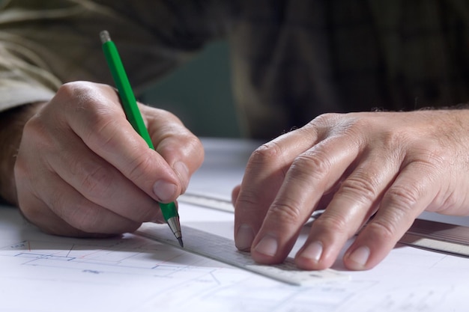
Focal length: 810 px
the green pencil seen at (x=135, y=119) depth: 43.5cm
